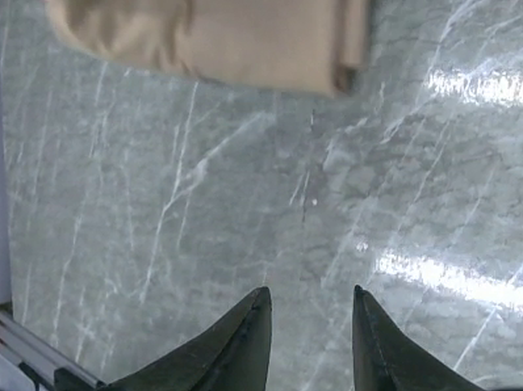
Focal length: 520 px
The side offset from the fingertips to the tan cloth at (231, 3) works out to 62 mm left.
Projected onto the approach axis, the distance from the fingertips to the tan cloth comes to 263 mm.
